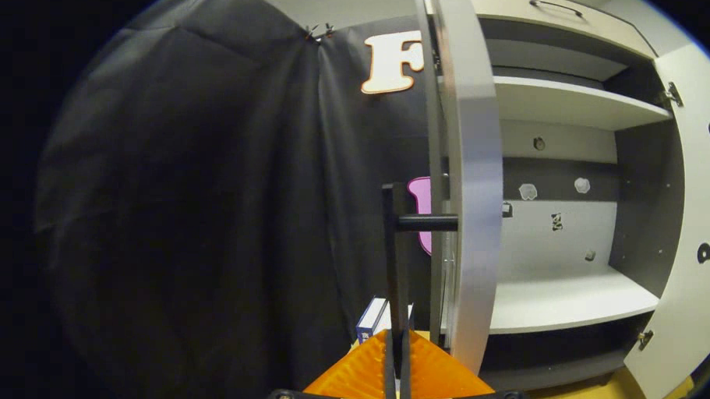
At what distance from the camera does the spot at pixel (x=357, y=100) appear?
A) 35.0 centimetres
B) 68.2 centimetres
B)
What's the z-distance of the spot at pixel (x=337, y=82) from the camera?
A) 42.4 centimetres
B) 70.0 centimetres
B)
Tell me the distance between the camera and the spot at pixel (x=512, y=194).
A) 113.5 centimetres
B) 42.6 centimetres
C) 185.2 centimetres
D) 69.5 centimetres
B)
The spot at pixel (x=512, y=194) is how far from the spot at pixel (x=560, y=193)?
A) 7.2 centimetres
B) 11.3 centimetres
B)
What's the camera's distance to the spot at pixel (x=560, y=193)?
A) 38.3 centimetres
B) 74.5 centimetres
A)
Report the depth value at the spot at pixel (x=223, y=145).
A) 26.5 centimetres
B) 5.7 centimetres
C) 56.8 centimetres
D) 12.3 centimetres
C)
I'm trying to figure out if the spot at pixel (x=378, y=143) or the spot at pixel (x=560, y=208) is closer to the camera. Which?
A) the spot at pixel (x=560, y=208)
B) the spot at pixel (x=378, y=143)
A)
